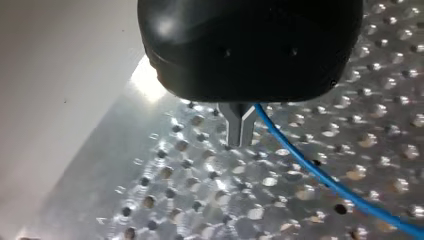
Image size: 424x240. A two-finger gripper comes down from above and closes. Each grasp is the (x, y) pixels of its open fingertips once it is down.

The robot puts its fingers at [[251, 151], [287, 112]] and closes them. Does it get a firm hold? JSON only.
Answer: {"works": true}

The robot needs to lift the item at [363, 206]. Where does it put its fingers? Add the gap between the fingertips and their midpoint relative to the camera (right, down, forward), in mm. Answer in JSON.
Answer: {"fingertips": [[259, 124], [377, 229]], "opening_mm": 83, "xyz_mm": [52, 22, 167]}

